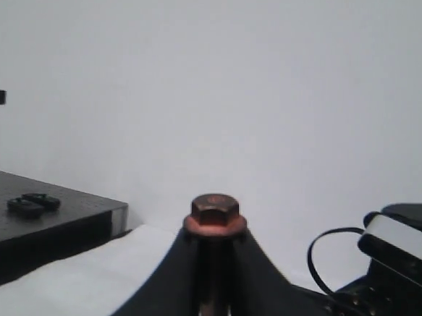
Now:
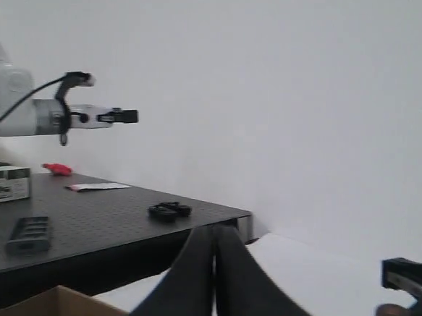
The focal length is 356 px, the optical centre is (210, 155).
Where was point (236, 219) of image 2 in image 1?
[110, 212]
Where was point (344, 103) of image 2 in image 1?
[222, 106]
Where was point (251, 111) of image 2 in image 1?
[133, 101]
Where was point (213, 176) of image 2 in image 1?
[87, 164]
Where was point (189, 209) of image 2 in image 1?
[58, 202]
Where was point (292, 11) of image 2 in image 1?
[180, 6]
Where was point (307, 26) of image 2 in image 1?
[193, 25]
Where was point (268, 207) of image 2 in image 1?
[145, 199]
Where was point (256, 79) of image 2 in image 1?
[140, 69]
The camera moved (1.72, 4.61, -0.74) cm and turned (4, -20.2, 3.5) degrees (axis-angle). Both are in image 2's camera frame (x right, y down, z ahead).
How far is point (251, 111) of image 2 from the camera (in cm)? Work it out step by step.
Match in image 1: (133, 101)
Lens distortion: small
With the camera's turn undone = (133, 101) rotated by (-4, 20.2, -3.5) degrees = (258, 128)
Shift in y = 128 - 111 = 17 px
Pixels from centre = 128 - 155 = -27 px
Depth = (focal length · move down - pixels from centre · move ahead) / shift = (356 · 4.61 - (-27) · (-0.74)) / 17 = (1641.16 - 19.98) / 17 = 1621.18 / 17 = 95.4 cm
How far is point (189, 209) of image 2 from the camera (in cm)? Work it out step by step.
Match in image 1: (58, 202)
Lens distortion: small
With the camera's turn undone = (58, 202) rotated by (-4, 20.2, -3.5) degrees = (194, 228)
Shift in y = 228 - 209 = 19 px
Pixels from centre = 228 - 155 = 73 px
Depth = (focal length · move down - pixels from centre · move ahead) / shift = (356 · 4.61 - 73 · (-0.74)) / 19 = (1641.16 - (-54.02)) / 19 = 1695.18 / 19 = 89.2 cm
